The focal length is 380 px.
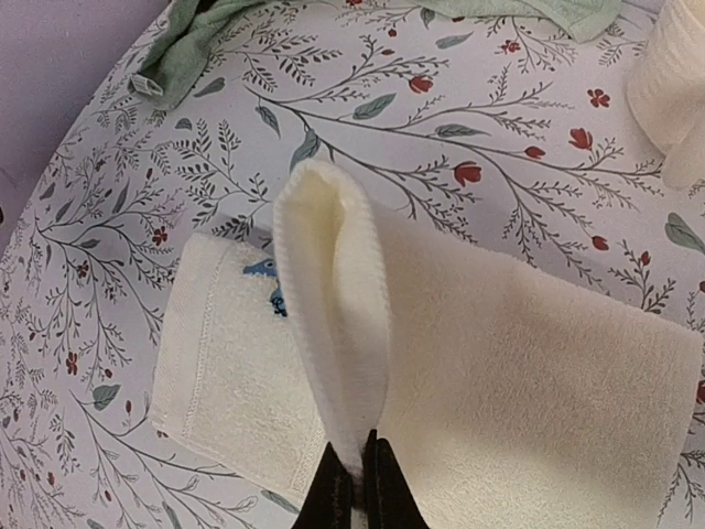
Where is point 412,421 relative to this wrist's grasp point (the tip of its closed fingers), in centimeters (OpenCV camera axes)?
(2.2, 1.1, 4.6)

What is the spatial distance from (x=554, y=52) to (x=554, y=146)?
0.278 ft

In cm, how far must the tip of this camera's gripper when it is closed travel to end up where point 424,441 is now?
5.4

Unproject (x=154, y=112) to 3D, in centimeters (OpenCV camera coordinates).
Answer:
(-18.1, -13.5, 28.9)

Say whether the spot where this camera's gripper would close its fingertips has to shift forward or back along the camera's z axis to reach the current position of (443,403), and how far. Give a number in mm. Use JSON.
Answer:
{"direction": "forward", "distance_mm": 46}

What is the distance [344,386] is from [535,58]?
9.34 inches

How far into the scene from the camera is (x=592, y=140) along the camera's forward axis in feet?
0.590

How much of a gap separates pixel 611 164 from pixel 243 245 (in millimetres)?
211

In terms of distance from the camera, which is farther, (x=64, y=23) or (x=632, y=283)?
(x=64, y=23)

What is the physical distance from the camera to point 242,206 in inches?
8.79

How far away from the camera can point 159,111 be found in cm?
28.7

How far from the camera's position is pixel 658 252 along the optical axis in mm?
152

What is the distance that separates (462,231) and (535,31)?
0.570ft

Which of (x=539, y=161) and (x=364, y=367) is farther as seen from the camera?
(x=539, y=161)

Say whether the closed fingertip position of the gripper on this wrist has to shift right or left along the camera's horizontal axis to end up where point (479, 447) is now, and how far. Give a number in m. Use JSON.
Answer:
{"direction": "right", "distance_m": 0.049}

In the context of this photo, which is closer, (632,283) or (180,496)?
(632,283)

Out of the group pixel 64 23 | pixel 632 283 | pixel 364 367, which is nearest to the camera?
pixel 364 367

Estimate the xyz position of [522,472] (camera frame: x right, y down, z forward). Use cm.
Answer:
(6.8, 8.5, 12.5)

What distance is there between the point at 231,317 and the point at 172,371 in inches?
2.05

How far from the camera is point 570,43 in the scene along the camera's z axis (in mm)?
205

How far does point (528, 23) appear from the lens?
0.219 meters

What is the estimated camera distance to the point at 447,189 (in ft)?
0.633

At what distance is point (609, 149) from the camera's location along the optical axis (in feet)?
0.576

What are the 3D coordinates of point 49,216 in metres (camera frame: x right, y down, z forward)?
(-0.311, -0.046, 0.293)

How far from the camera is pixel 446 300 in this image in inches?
5.88

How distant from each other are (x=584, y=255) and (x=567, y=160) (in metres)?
0.056

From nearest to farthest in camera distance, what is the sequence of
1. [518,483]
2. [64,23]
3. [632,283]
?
[518,483], [632,283], [64,23]
